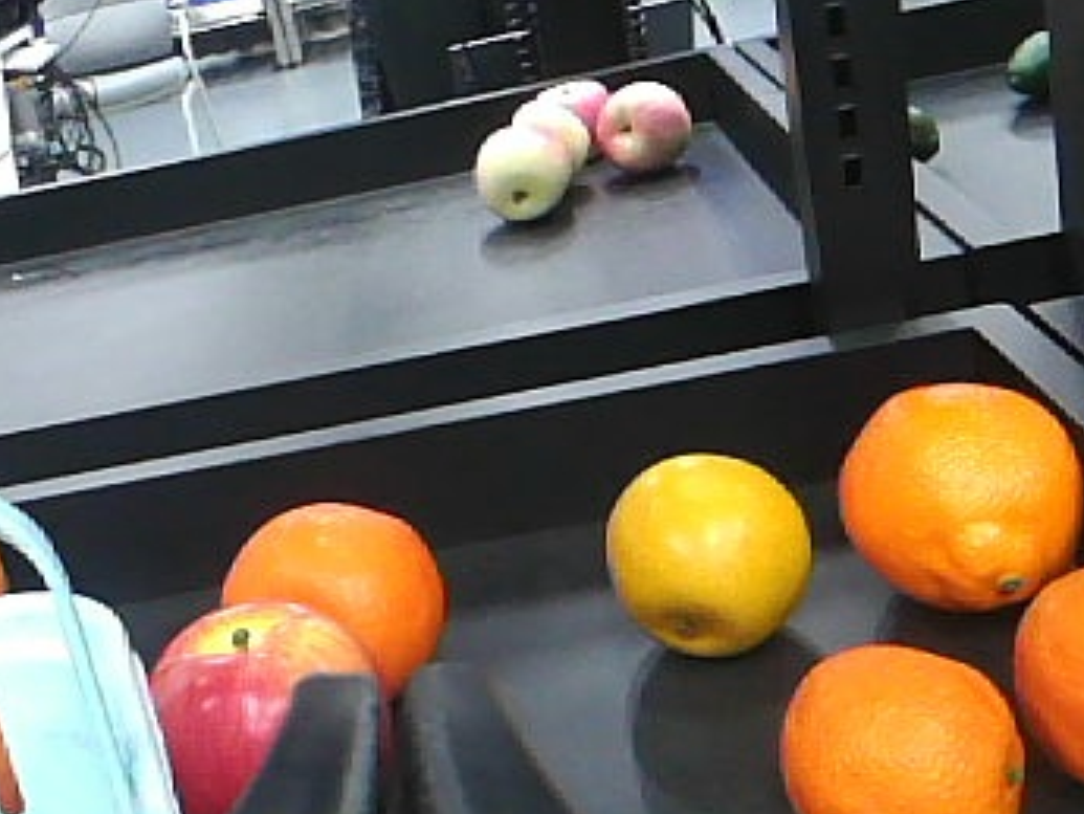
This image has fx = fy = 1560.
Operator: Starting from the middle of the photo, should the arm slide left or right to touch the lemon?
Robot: right
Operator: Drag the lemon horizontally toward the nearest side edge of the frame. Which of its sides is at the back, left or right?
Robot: left
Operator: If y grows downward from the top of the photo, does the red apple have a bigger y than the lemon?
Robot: no
